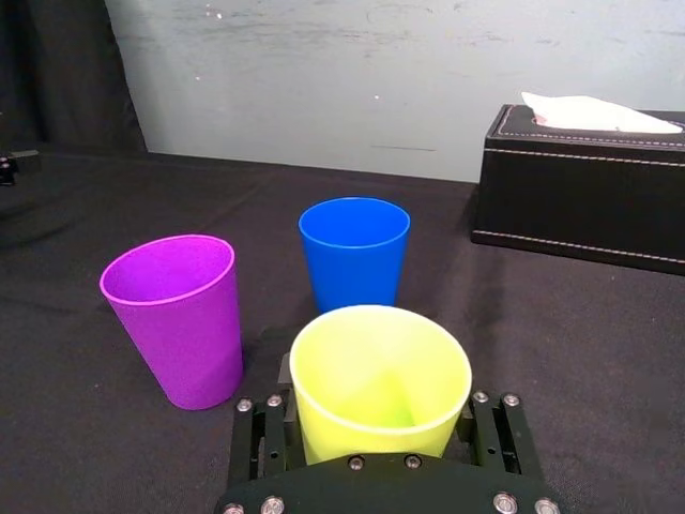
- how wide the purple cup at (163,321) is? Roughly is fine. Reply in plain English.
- About 5 cm, judging by the image.
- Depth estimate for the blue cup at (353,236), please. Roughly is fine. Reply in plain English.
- About 28 cm from the camera.
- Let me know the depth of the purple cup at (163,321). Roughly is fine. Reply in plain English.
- Roughly 19 cm from the viewpoint.
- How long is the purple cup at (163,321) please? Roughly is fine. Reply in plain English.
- Estimated 9 cm.
